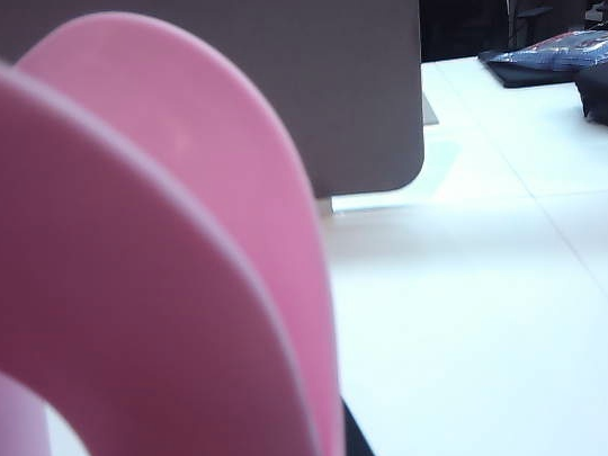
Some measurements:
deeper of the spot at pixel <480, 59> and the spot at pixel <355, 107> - The spot at pixel <480, 59>
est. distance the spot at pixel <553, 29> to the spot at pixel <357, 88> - 3462mm
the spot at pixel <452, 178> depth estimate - 549mm
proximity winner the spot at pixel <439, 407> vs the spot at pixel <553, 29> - The spot at pixel <439, 407>
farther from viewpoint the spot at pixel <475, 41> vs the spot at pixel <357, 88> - The spot at pixel <475, 41>
